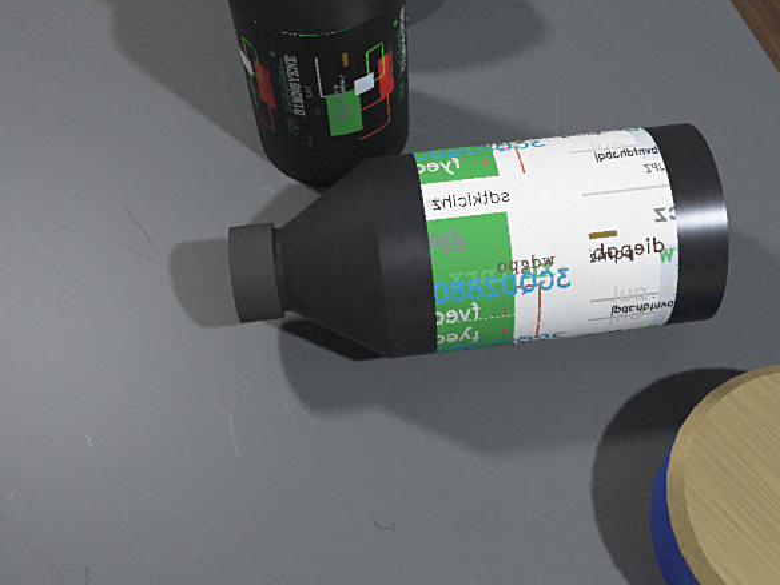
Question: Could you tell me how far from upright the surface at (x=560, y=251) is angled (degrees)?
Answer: 52°.

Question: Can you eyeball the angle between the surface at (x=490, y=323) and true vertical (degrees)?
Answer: 11°.

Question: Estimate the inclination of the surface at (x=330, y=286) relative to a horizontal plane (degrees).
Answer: 57°.

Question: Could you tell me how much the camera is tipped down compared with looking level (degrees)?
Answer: 60°.

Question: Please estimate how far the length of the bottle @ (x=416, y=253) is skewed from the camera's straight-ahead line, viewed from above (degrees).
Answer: 87°.

